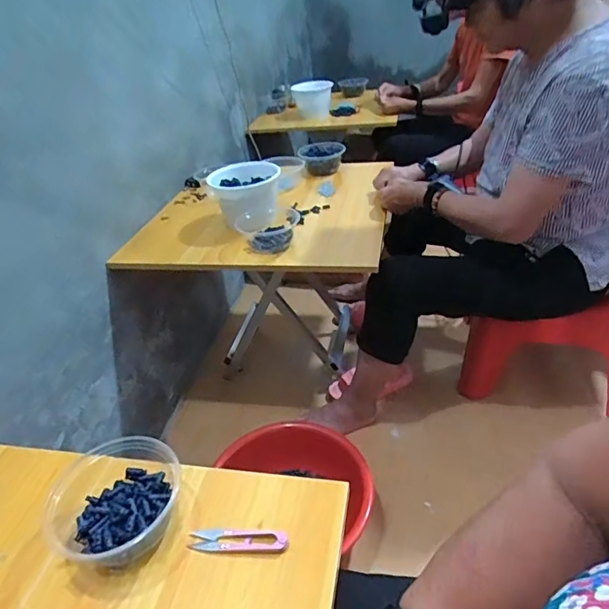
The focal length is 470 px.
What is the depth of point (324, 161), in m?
1.287
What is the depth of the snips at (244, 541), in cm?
48.5
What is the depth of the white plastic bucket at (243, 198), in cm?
110.0
